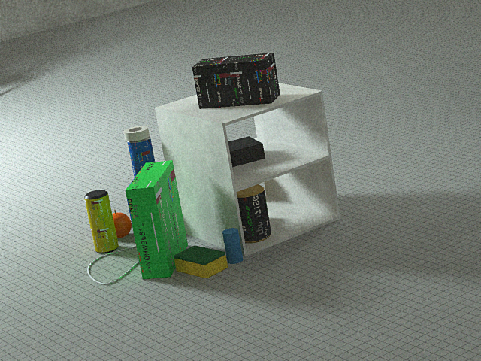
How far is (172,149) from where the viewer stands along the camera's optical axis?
2.683 metres

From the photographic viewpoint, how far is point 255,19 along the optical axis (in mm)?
5131

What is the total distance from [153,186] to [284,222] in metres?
0.368

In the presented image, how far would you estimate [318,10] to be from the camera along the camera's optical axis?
508.4 centimetres

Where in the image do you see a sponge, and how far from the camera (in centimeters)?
(201, 262), 247.0 centimeters

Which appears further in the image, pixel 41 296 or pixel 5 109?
pixel 5 109

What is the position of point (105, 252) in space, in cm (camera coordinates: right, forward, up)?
(-29.7, 270.5, -15.8)

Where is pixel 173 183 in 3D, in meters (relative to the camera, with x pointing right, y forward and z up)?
(-0.141, 2.611, -0.006)

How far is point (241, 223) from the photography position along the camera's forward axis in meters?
2.538

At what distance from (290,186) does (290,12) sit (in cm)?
246.0

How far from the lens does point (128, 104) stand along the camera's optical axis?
158.39 inches

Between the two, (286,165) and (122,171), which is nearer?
(286,165)

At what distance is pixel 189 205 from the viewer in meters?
2.695

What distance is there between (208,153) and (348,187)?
45.7 centimetres

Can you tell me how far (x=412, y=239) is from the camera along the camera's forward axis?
2.501 meters

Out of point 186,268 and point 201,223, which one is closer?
point 186,268

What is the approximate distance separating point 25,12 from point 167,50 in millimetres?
1152

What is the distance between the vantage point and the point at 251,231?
8.520 ft

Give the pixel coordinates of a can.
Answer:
(254, 213)
